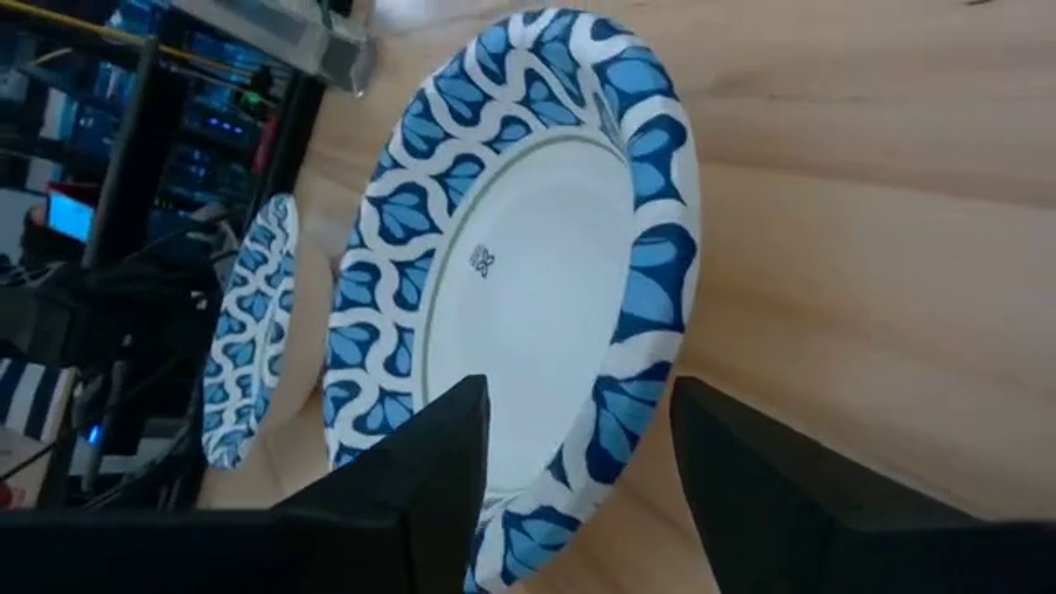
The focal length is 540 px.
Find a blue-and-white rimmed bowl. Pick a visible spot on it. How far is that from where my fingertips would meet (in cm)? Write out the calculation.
Where the fingertips would meet: pixel (583, 391), depth ~ 10.9 cm
Blue-and-white rimmed bowl: pixel (243, 365), depth ~ 39.9 cm
Forward = object depth - fingertip depth = 39.9 - 10.9 = 29.0 cm
Right of the fingertips ~ -22.7 cm
Down from the fingertips ~ 3.1 cm
Distance = sqrt(forward**2 + right**2 + down**2) = sqrt(29.0**2 + (-22.7)**2 + 3.1**2) = 37.0 cm
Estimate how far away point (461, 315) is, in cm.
23.2
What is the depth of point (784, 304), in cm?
13.0
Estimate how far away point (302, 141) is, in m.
0.504
